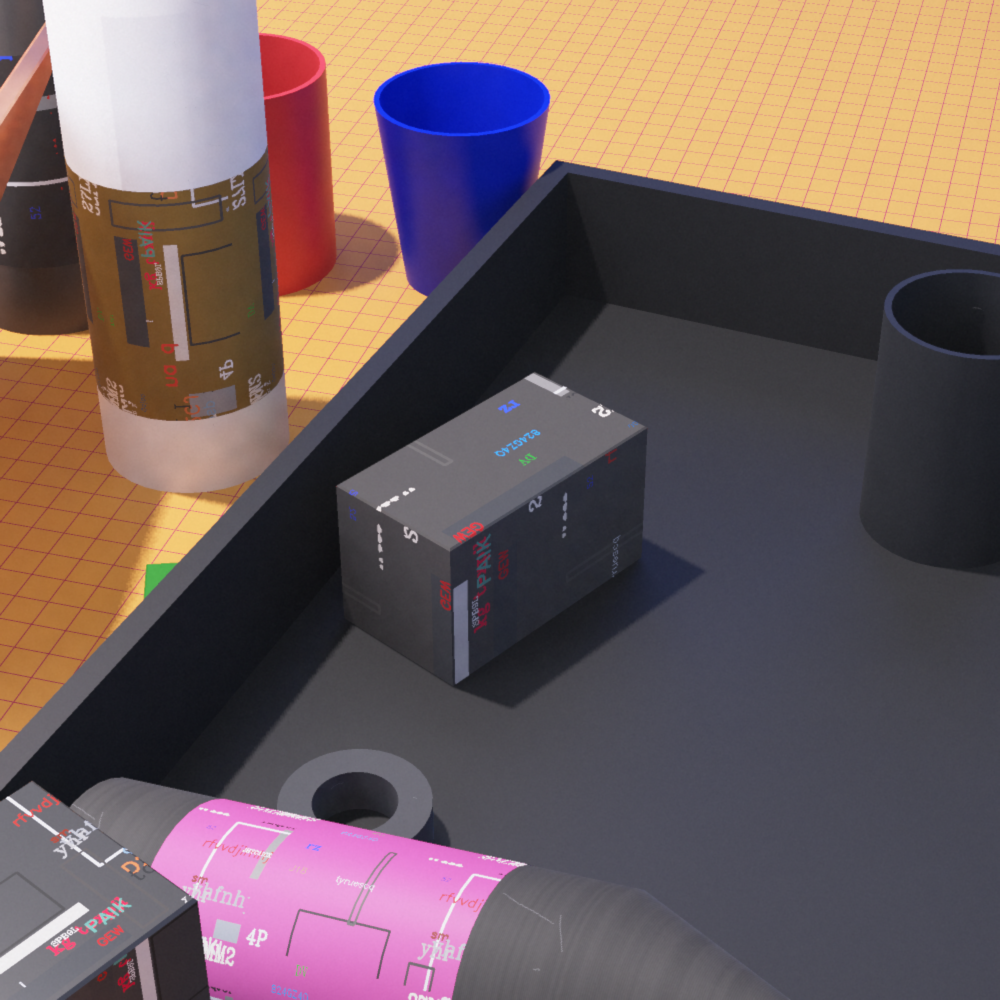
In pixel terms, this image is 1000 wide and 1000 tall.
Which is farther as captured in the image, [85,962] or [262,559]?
[262,559]

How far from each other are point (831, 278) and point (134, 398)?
0.351 metres

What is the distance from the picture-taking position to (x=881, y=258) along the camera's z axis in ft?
3.282

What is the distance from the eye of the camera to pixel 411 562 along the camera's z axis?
0.810 meters

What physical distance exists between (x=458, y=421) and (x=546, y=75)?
1.739 feet

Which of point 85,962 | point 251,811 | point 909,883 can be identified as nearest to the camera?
point 85,962

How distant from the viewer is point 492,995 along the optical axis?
1.885 ft

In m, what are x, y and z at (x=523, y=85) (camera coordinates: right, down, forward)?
(0.012, -0.220, 1.079)

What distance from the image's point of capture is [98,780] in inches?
29.01

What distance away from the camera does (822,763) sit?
791 mm

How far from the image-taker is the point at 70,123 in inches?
33.69

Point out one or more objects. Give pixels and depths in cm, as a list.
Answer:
- cup (457, 168): 103.0 cm

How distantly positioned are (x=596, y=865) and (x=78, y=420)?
38.8 cm

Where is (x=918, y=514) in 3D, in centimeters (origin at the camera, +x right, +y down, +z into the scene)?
(18.1, 0.6, 88.1)

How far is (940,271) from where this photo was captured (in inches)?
35.00

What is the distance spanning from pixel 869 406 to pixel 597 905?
47.0cm

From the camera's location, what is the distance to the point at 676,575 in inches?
34.97

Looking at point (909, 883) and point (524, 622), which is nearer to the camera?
point (909, 883)
